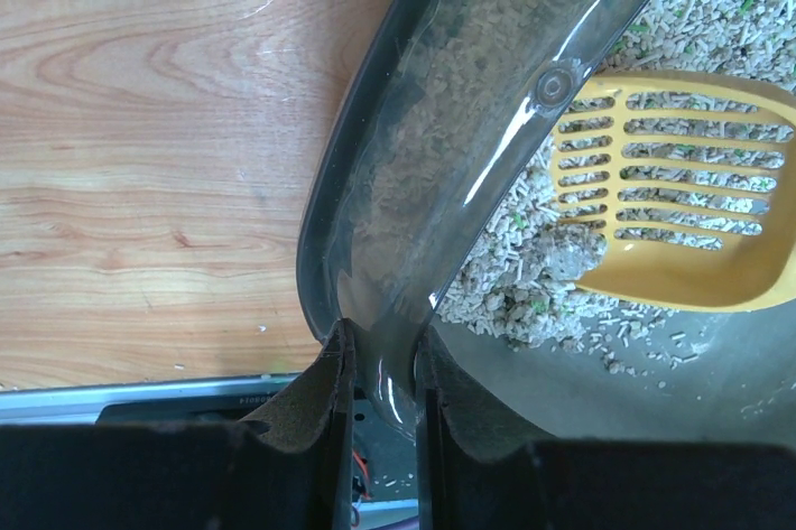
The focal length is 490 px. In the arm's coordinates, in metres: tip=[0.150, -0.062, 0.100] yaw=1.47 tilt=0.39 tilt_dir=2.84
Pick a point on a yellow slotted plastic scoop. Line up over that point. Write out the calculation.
Yellow slotted plastic scoop: pixel (753, 269)
Going straight down, the gripper lands at: (374, 213)
Offset right in the picture ≈ 0.154 m
Offset up in the picture ≈ -0.004 m
Picture right, in the arm's axes = (cos(yaw), sin(yaw)) = (cos(1.47), sin(1.47)) = (0.101, 0.995)
Picture up, in the arm's axes = (-sin(yaw), cos(yaw)) = (-0.995, 0.101)
Move = offset right · picture right + offset up · picture up = 0.154 · (0.101, 0.995) + (-0.004) · (-0.995, 0.101) = (0.020, 0.153) m
Target = tip + move = (0.150, -0.062) + (0.020, 0.153) = (0.170, 0.091) m
Distance to move = √(0.020² + 0.153²) = 0.154 m
Lined up already (within 0.02 m)? 0.154 ≥ 0.02, so no
